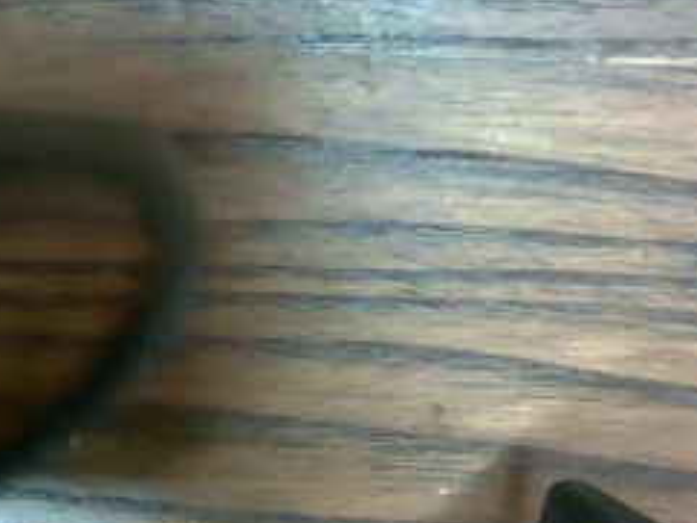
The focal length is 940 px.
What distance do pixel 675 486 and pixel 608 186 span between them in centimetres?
3.5

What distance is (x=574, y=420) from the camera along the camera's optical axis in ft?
0.370

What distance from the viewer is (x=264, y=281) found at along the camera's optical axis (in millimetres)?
103

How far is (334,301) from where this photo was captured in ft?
0.343

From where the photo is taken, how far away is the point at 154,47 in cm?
9.5

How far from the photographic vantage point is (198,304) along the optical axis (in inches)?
3.99

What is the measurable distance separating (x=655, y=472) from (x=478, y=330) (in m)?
0.026

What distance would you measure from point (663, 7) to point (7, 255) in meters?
0.074

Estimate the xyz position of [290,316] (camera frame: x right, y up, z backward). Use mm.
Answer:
(-7, -6, -104)

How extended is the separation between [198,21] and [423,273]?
3.6 centimetres

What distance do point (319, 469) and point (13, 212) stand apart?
44 mm

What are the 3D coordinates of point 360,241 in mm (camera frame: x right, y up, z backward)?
(1, 2, -104)

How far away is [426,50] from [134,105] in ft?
0.103

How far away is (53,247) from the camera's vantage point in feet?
0.318

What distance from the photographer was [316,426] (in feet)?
0.350

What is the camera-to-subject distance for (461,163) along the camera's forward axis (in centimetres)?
10.5

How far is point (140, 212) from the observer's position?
0.098m

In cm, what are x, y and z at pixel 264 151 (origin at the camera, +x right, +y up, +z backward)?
(-0.9, 1.2, -10.0)
